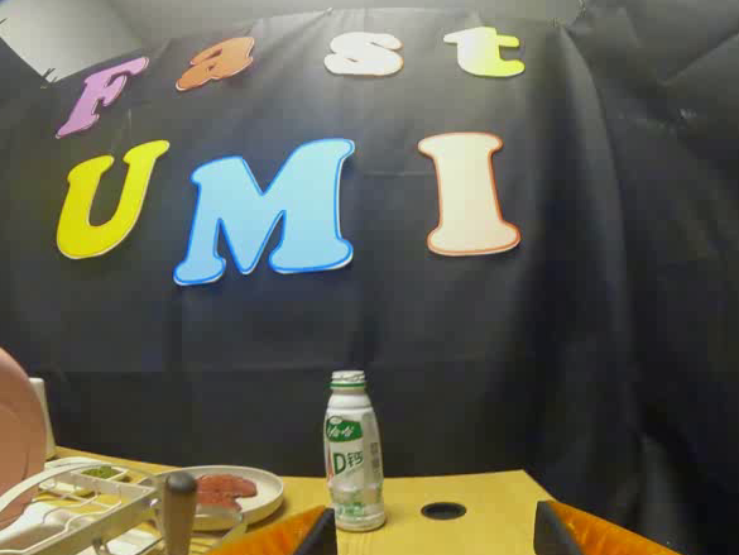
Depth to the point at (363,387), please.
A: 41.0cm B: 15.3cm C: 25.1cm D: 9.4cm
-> A
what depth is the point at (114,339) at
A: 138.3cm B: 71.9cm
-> B
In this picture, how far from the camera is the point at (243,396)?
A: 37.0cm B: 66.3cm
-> B
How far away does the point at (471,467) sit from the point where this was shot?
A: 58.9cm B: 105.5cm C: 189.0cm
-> A
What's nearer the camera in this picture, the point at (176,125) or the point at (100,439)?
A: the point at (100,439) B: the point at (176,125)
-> A
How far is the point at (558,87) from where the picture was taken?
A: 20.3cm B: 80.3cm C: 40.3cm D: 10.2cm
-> B
